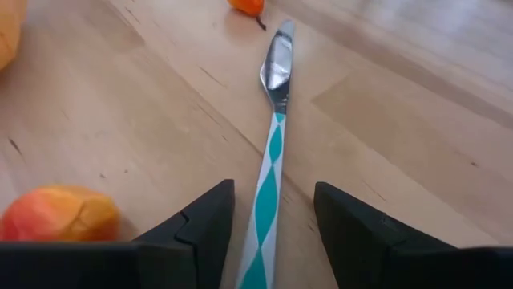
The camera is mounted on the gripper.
Query: how much do we shift the wrist sideways to center the fingers on the knife
Result: Looks like 0.010 m left.
Query: Is the small fruit at (59, 213) within a radius of 0.056 m around the gripper fingertips? (yes/no)
Result: no
Query: Find the depth of the knife.
Result: It's roughly 0.093 m from the lens.
